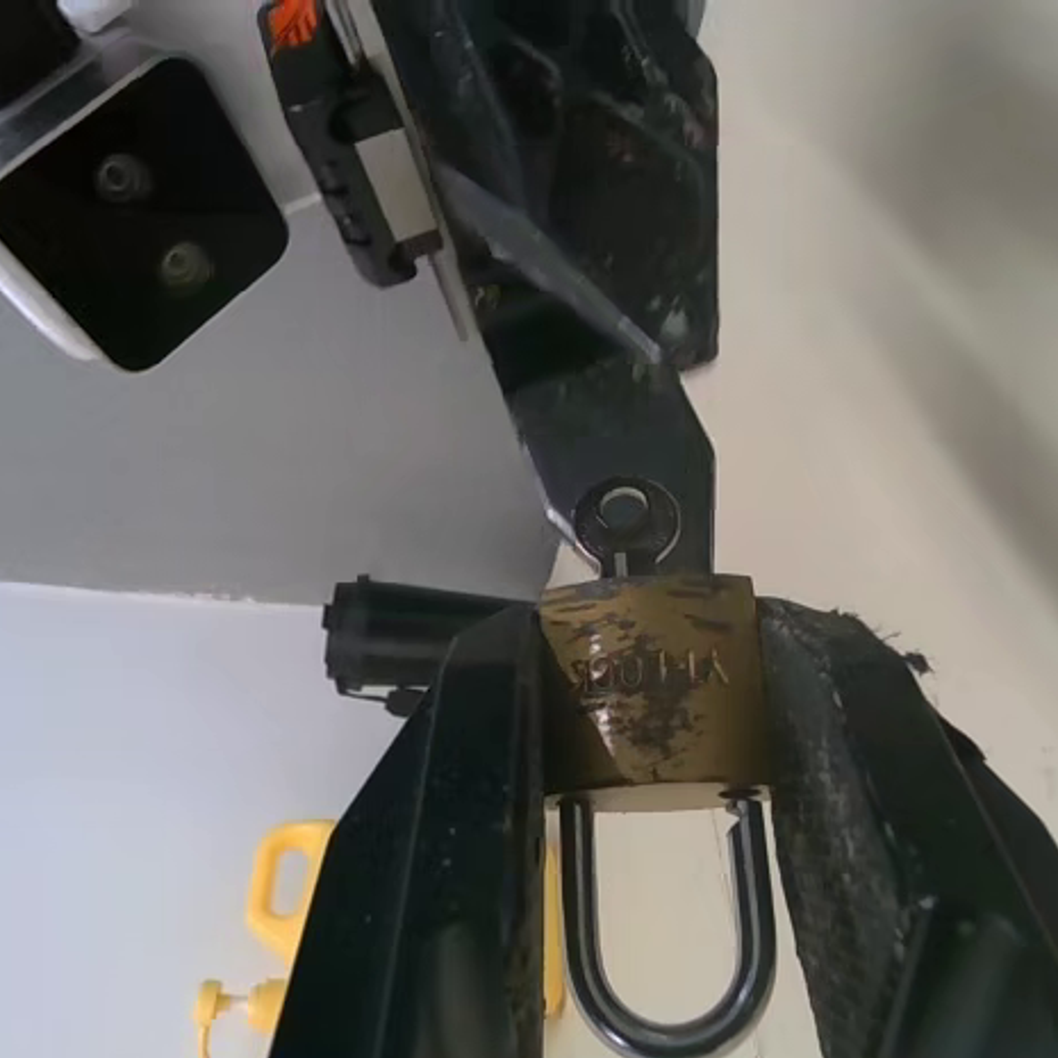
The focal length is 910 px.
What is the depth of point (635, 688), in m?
0.089
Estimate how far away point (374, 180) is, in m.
0.132
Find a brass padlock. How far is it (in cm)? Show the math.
Pixel: (658, 729)
Endpoints: (568, 696), (764, 688)
Span in the image = sqrt((764 - 568)**2 + (696 - 688)**2) = 196 px
Physical span ~ 2.0 cm
Distance = focal length * physical span / span in the image = 910 * 2.0 / 196 = 9.3 cm
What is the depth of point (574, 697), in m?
0.090
